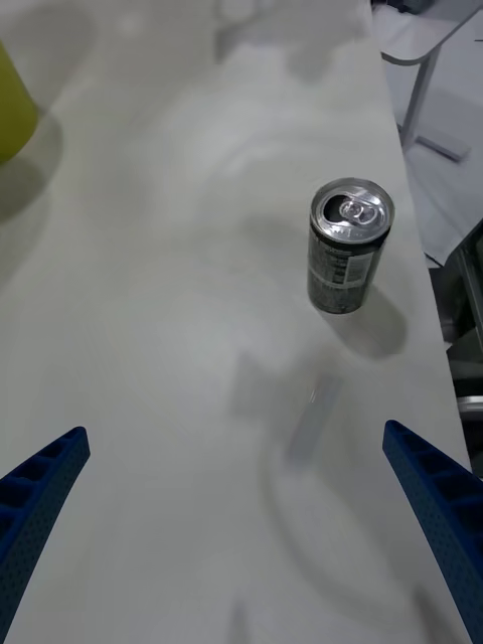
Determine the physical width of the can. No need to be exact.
5 cm
